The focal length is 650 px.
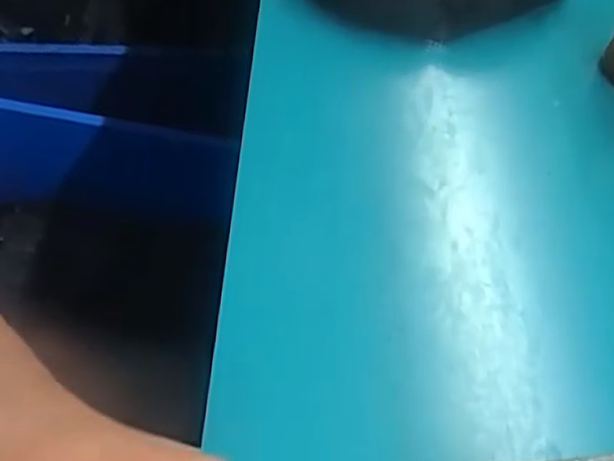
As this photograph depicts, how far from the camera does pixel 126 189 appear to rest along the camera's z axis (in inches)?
40.90

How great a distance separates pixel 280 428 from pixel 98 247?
31.04 inches

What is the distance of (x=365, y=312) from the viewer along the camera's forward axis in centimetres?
37.2

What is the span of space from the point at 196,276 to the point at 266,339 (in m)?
0.72

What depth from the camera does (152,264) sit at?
1069mm

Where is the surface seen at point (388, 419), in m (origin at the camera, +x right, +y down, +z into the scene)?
(0.043, 0.096, 0.345)

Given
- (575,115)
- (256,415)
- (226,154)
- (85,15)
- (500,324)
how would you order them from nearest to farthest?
(256,415) → (500,324) → (575,115) → (226,154) → (85,15)

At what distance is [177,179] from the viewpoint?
102.5 centimetres

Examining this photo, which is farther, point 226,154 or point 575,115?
point 226,154

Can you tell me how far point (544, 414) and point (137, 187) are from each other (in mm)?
801

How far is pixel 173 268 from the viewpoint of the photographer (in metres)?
1.07

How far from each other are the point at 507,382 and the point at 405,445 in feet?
0.23

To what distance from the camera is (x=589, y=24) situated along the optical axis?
0.58m

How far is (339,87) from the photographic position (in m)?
0.47

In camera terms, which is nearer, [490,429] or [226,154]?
[490,429]

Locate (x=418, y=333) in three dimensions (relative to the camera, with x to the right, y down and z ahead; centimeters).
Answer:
(6.3, 5.7, 36.9)

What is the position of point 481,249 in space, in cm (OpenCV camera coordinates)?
(11.2, 1.2, 41.0)

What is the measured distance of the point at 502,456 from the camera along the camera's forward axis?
1.103 ft

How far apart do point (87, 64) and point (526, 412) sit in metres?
0.97

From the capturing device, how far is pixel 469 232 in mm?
413

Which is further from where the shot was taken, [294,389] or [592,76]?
[592,76]

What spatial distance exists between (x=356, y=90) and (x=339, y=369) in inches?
8.35

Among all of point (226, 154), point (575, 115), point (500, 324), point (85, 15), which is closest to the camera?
point (500, 324)
